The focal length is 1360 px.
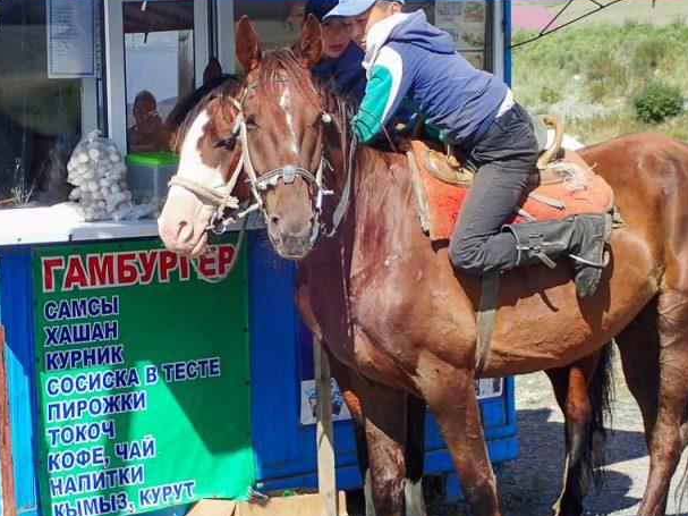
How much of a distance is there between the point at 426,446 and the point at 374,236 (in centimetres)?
241

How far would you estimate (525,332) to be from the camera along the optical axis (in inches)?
216

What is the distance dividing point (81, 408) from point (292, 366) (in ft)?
3.81

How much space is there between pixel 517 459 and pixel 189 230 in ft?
14.3

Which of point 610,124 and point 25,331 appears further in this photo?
point 610,124

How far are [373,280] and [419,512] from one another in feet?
5.06

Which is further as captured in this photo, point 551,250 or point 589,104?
point 589,104

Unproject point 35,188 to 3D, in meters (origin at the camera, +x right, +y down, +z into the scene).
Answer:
(-1.40, -0.31, 6.18)

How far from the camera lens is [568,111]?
114 feet

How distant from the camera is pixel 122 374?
20.3 ft

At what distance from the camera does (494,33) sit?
7637 mm

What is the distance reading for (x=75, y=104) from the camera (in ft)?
20.5

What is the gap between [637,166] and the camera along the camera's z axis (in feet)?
19.5

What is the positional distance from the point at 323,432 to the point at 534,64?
42555 millimetres

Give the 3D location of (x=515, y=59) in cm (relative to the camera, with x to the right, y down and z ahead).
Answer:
(610, -707, 4849)

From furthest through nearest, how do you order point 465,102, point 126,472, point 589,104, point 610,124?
point 589,104, point 610,124, point 126,472, point 465,102

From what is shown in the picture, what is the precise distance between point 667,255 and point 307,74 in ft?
6.20

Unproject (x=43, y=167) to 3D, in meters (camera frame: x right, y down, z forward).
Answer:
(-1.37, -0.41, 6.19)

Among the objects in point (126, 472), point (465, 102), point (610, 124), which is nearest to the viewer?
point (465, 102)

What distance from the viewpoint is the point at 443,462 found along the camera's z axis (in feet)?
24.3

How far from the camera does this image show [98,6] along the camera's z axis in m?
6.23

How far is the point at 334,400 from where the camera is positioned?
22.8ft

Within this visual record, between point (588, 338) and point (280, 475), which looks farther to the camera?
point (280, 475)
